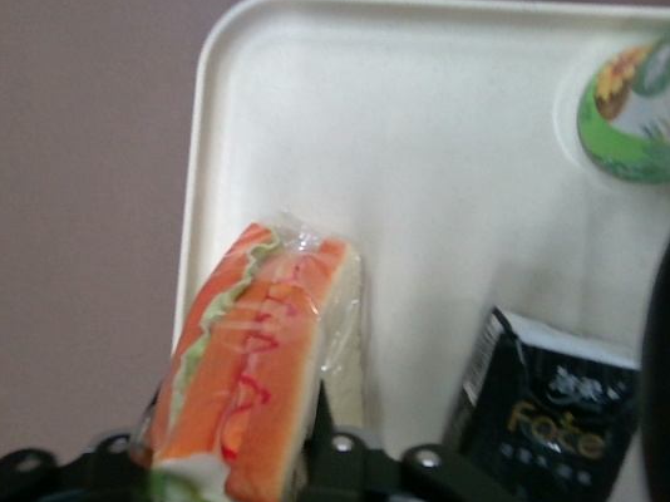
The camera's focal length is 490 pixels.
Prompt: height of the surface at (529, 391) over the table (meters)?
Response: 0.03 meters

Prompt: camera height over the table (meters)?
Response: 0.20 meters

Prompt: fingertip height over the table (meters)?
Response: 0.05 meters

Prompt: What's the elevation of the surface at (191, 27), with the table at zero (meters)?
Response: 0.00 meters

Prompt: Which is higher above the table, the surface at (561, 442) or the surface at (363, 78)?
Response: The surface at (561, 442)

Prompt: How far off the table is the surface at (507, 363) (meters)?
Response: 0.03 meters

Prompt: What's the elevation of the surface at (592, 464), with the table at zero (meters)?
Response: 0.03 meters

